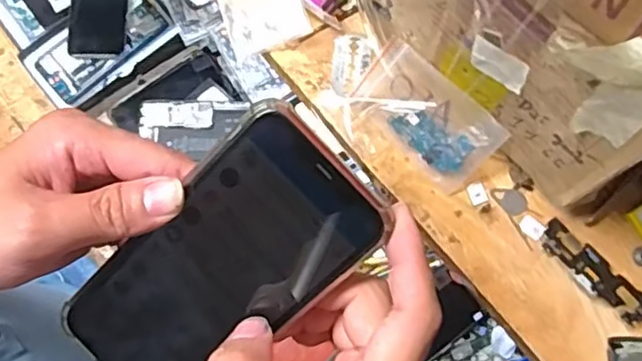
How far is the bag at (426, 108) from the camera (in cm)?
35.5
